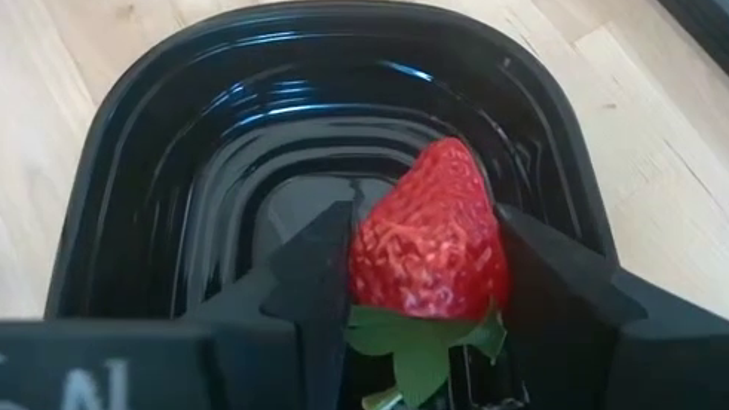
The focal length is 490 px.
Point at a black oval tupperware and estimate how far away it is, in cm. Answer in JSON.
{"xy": [266, 121], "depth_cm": 17.6}
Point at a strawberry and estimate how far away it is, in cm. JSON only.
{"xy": [428, 269], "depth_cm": 8.6}
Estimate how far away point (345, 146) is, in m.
0.18
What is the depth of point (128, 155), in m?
0.15
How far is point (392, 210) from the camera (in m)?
0.10
